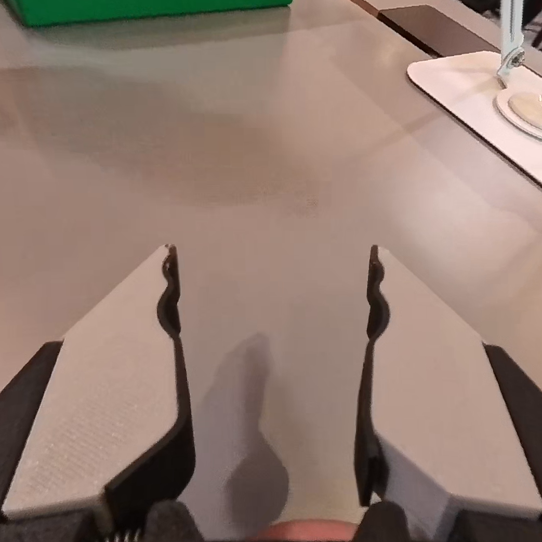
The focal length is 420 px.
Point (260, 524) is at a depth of 0.154 m.
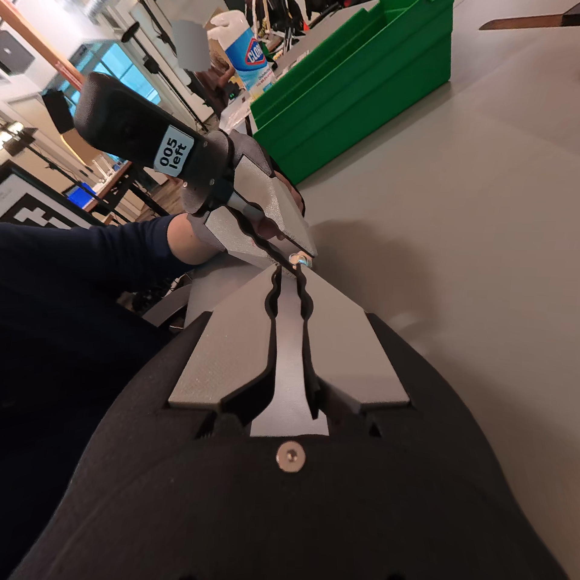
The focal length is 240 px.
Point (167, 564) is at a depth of 0.037 m.
